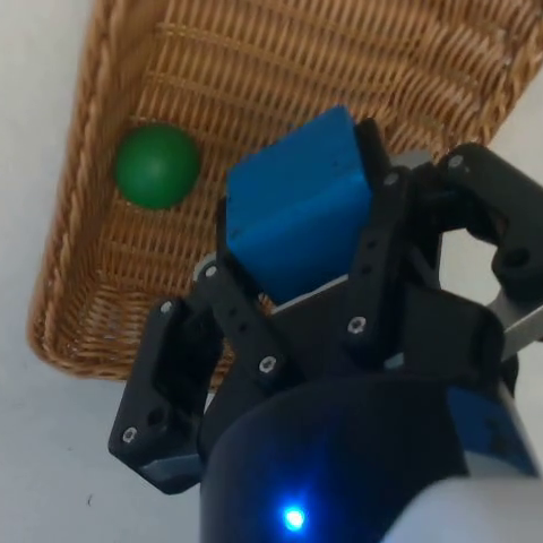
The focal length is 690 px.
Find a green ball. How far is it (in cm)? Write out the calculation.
Pixel: (157, 158)
Endpoints: (115, 166), (199, 166)
Size in the image = 199 - 115 = 84 px
True size ≈ 4.1 cm
Distance from the camera = focal length · true size / size in the image = 690 · 4.1 / 84 = 33.7 cm
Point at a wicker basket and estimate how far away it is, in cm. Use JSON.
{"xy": [238, 72], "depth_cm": 34.5}
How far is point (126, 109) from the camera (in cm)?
33.5
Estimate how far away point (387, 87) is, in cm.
35.8
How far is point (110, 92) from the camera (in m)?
0.30
